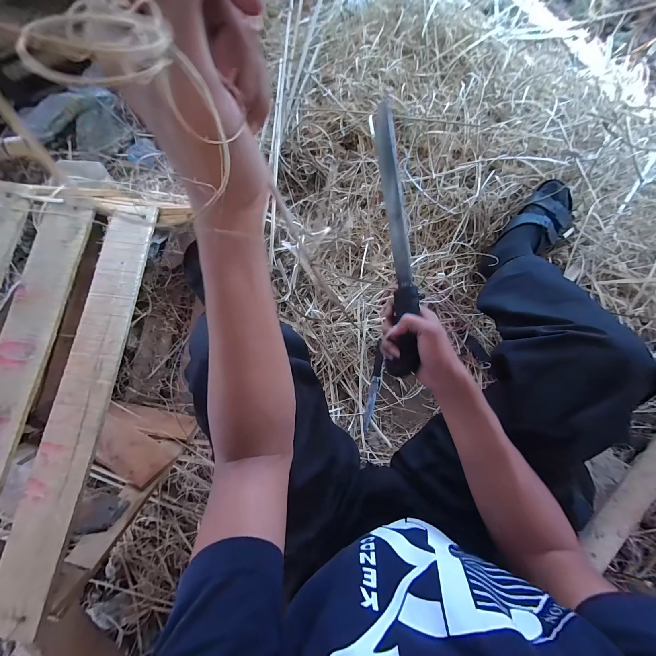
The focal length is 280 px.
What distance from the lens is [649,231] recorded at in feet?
2.050

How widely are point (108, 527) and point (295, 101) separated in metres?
1.056

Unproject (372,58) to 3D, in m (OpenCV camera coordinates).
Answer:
(0.119, -0.733, 0.752)

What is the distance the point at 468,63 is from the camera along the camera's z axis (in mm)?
709

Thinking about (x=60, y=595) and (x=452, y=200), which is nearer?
(x=60, y=595)

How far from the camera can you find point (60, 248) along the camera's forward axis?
1.525 feet

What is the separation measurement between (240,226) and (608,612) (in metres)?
0.371

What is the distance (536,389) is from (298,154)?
0.791 meters

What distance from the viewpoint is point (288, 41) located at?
0.806 meters

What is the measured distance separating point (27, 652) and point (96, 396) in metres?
0.509

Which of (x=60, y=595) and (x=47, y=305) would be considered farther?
(x=47, y=305)

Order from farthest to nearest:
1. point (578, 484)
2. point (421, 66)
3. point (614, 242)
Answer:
point (421, 66) > point (614, 242) > point (578, 484)

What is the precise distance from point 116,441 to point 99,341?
26.4cm

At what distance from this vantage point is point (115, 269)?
17.19 inches

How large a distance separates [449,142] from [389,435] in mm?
745

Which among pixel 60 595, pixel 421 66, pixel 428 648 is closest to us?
pixel 428 648

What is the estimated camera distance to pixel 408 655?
18.6 centimetres

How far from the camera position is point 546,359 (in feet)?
1.120

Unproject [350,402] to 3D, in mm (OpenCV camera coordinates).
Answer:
(58, 190, 706)

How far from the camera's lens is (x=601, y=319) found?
354 millimetres

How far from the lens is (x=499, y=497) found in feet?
1.034

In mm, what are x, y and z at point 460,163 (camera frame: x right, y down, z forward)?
(334, -413, 697)

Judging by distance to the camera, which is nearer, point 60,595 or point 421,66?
point 60,595
